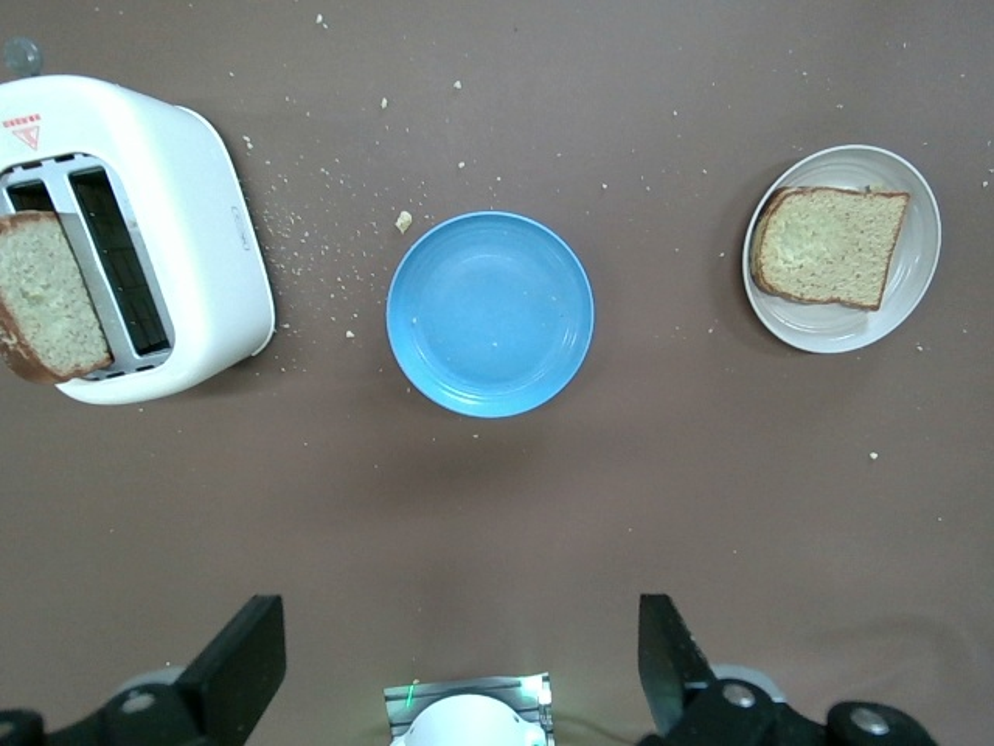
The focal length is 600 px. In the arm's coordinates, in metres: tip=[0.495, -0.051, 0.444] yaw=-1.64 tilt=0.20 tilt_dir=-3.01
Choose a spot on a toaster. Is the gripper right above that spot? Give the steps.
Toaster: pixel (132, 170)
Going straight down, the gripper lands at: (473, 318)
Gap right in the image ≈ -0.221 m
Gap up in the image ≈ 0.134 m
Image right, in the arm's axes = (cos(yaw), sin(yaw)) = (cos(-1.64), sin(-1.64)) = (-0.069, -0.998)
Image up, in the arm's axes = (-sin(yaw), cos(yaw)) = (0.998, -0.069)
Move = gap right × image right + gap up × image up = -0.221 × (-0.069, -0.998) + 0.134 × (0.998, -0.069) = (0.149, 0.211) m
Target = tip + move = (0.495, -0.051) + (0.149, 0.211) = (0.644, 0.160) m
Length of the move = √(0.149² + 0.211²) = 0.258 m
Lined up (within 0.02 m)? 0.258 ≥ 0.02, so no
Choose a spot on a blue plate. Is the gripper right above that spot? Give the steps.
Blue plate: pixel (491, 299)
Going straight down, the gripper lands at: (473, 318)
Gap right in the image ≈ 0.018 m
Gap up in the image ≈ 0.017 m
Image right, in the arm's axes = (cos(yaw), sin(yaw)) = (cos(-1.64), sin(-1.64)) = (-0.069, -0.998)
Image up, in the arm's axes = (-sin(yaw), cos(yaw)) = (0.998, -0.069)
Move = gap right × image right + gap up × image up = 0.018 × (-0.069, -0.998) + 0.017 × (0.998, -0.069) = (0.016, -0.019) m
Target = tip + move = (0.495, -0.051) + (0.016, -0.019) = (0.511, -0.070) m
Length of the move = √(0.016² + (-0.019)²) = 0.025 m
Lined up (within 0.02 m)? 0.025 ≥ 0.02, so no
